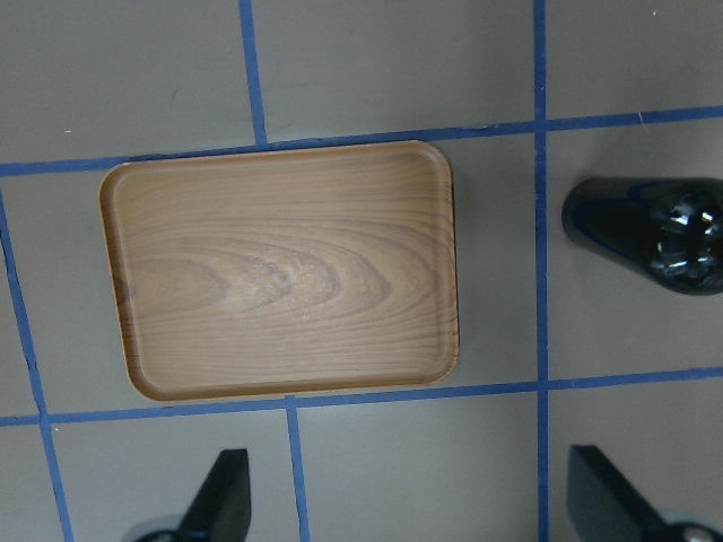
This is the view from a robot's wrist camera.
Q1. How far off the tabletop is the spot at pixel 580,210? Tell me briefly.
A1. The spot at pixel 580,210 is 0.034 metres above the tabletop.

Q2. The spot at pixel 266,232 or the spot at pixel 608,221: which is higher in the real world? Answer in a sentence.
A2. Of the spot at pixel 266,232 and the spot at pixel 608,221, the spot at pixel 608,221 is higher.

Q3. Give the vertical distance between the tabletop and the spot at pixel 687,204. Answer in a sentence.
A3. Relative to the tabletop, the height of the spot at pixel 687,204 is 0.147 metres.

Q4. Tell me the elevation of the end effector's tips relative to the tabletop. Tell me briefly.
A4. The tool tip's height over the tabletop is 0.320 metres.

